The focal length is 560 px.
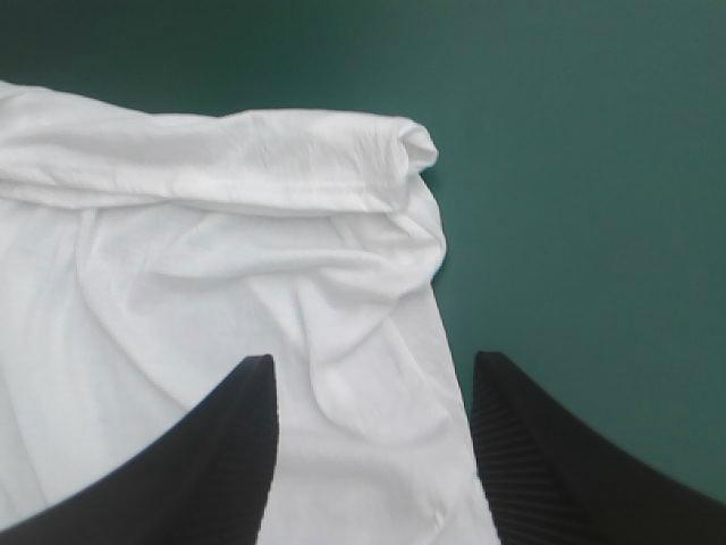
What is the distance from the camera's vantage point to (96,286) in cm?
39.0

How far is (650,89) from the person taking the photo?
354 mm

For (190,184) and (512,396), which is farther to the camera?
(190,184)

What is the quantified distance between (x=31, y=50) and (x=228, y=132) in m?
0.189

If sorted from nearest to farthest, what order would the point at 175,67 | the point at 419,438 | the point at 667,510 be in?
the point at 667,510
the point at 419,438
the point at 175,67

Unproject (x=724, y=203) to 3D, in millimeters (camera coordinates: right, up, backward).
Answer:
(214, 25, -334)

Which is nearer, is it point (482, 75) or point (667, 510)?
point (667, 510)

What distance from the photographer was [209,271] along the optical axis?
0.377m

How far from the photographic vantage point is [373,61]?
0.389 metres

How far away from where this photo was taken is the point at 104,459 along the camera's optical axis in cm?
36.2

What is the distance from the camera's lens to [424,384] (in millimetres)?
342

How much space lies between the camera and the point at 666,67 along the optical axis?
1.164 feet

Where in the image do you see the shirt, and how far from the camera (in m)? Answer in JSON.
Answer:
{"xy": [228, 295], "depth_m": 0.372}

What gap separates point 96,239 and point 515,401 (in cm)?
37.1

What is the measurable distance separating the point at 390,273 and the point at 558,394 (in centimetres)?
12.2

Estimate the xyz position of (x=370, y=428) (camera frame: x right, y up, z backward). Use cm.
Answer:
(0.5, -11.1, -34.1)

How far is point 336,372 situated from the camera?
350 millimetres

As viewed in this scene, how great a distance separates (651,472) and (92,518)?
0.070 meters
